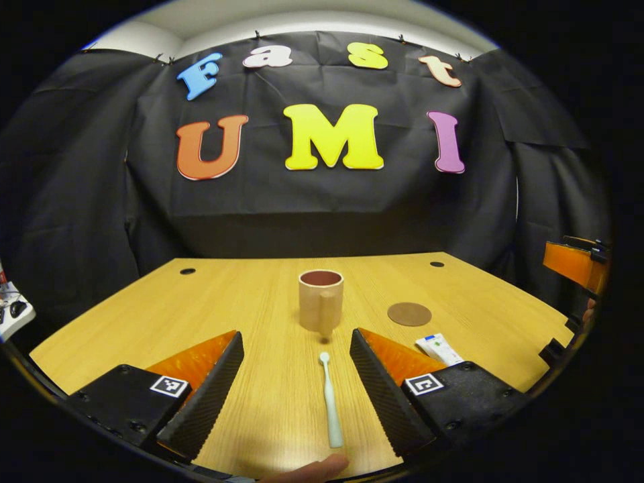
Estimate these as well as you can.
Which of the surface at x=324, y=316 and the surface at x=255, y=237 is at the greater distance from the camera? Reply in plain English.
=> The surface at x=255, y=237 is the more distant one.
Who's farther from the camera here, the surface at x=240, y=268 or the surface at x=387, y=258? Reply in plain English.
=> Farther: the surface at x=387, y=258
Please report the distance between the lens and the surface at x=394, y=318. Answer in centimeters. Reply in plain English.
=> Around 35.4 centimetres.
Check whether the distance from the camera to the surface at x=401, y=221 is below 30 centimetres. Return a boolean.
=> false
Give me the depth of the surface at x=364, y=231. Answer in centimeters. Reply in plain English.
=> It's 73.7 centimetres away.
